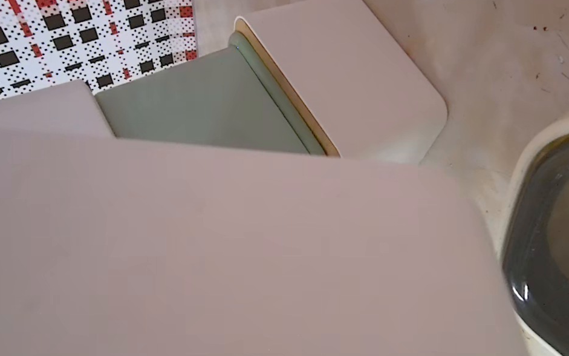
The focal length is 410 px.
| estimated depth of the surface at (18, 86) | 63.7 centimetres |
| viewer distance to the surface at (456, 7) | 24.7 centimetres |
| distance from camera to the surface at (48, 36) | 61.6 centimetres |
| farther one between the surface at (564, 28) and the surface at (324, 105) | the surface at (324, 105) |
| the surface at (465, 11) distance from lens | 24.2 centimetres |
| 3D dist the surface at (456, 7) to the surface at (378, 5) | 7.0 centimetres |
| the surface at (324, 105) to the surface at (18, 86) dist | 54.8 centimetres |
